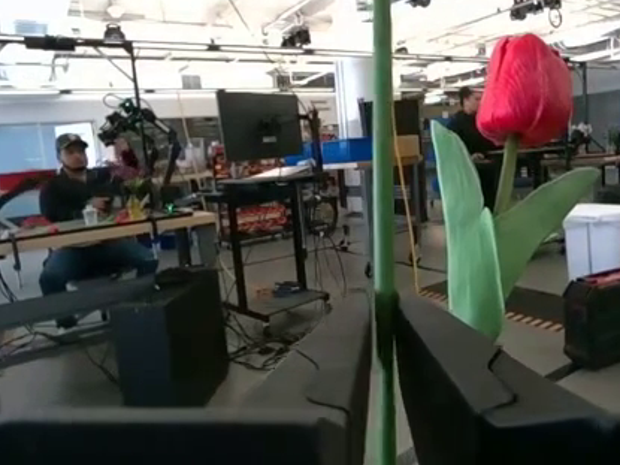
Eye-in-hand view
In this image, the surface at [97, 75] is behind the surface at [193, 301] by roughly 2.59 m.
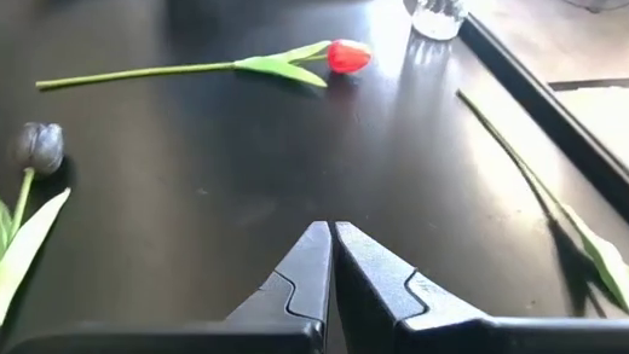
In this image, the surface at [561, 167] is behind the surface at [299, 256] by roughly 0.32 m.
